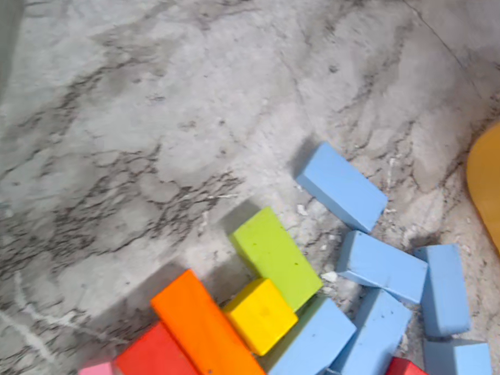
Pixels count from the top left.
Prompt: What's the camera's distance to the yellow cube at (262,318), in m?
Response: 0.202 metres

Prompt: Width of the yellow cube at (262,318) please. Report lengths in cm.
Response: 3.0 centimetres

